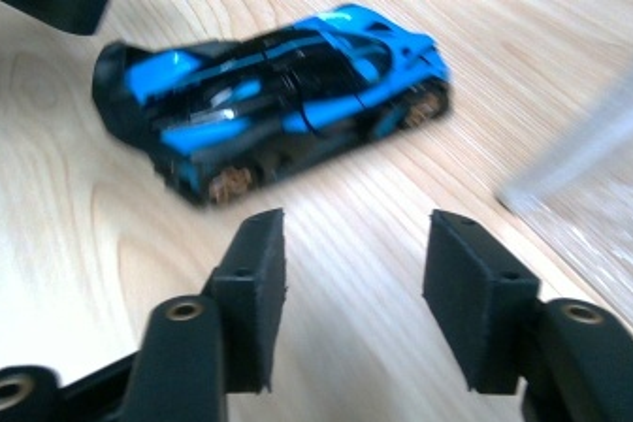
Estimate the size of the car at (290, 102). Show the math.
Real size: about 13.8 cm
Endpoints: (110, 132), (448, 77)
Size in pixels = sqrt((448 - 110)^2 + (132 - 77)^2) = 342 px
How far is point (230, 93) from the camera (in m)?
0.152
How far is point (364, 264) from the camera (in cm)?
14.8
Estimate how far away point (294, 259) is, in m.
0.147
